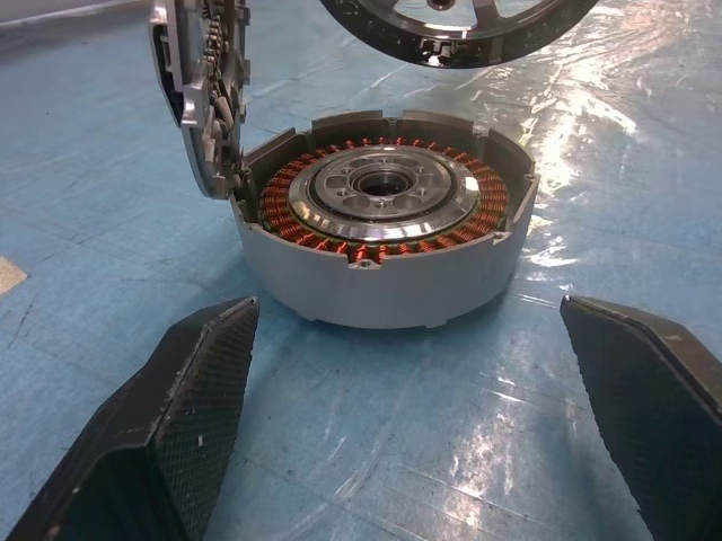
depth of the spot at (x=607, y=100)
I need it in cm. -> About 27 centimetres
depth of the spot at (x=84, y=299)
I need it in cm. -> About 15 centimetres
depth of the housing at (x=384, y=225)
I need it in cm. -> About 12 centimetres
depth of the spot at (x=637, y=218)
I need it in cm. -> About 17 centimetres
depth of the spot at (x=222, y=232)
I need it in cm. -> About 17 centimetres
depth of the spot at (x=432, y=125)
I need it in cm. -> About 16 centimetres
